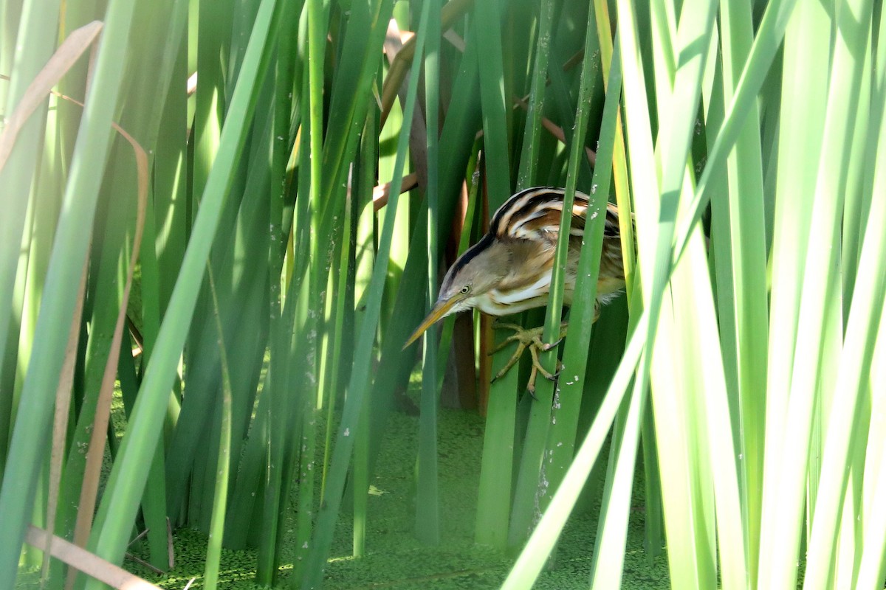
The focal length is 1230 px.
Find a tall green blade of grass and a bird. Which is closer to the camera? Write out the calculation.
Tall green blade of grass: at (585, 304), depth ≈ 83.1 cm
Bird: at (527, 268), depth ≈ 111.0 cm
Comparison: 83.1 < 111.0
Closer: tall green blade of grass
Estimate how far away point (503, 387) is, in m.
0.930
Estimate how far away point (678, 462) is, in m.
0.722
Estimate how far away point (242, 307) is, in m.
0.886
